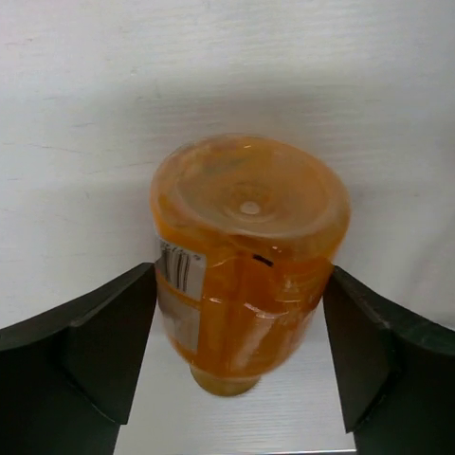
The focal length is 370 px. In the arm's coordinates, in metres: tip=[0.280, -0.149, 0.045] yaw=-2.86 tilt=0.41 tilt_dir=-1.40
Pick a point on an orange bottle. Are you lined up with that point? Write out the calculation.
Orange bottle: at (222, 242)
Where the gripper would land: (238, 272)
Gap right in the picture ≈ -0.004 m
Gap up in the picture ≈ 0.032 m
Picture right, in the arm's axes = (cos(yaw), sin(yaw)) = (cos(-2.86), sin(-2.86)) = (-0.961, -0.278)
Picture up, in the arm's axes = (-sin(yaw), cos(yaw)) = (0.278, -0.961)
Move = gap right * picture right + gap up * picture up = -0.004 * (-0.961, -0.278) + 0.032 * (0.278, -0.961) = (0.013, -0.030) m
Goal = tip + move = (0.280, -0.149) + (0.013, -0.030) = (0.293, -0.179) m
Distance to move = sqrt(0.013^2 + (-0.030)^2) = 0.033 m
Lined up (within 0.02 m)? 0.033 >= 0.02, so no
